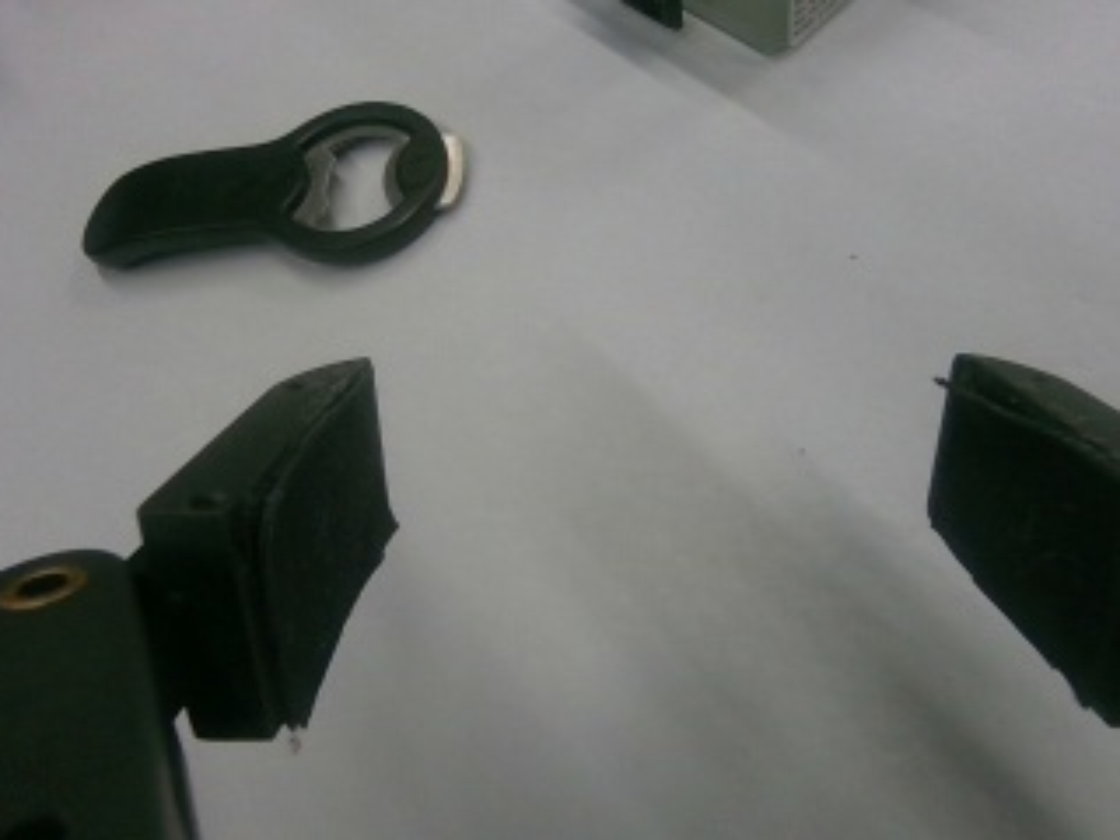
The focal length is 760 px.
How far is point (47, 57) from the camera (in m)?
0.24
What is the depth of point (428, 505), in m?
0.14
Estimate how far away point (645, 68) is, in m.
0.18
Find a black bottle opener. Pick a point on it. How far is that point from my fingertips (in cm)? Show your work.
Where the fingertips would meet: pixel (664, 464), depth ≈ 11.2 cm
Black bottle opener: pixel (204, 201), depth ≈ 18.0 cm
Ahead = object depth - fingertip depth = 18.0 - 11.2 = 6.8 cm
Right of the fingertips ≈ -10.4 cm
Down from the fingertips ≈ -5.8 cm
Distance = √(ahead² + right² + down²) = √(6.8² + (-10.4)² + (-5.8)²) = 13.7 cm
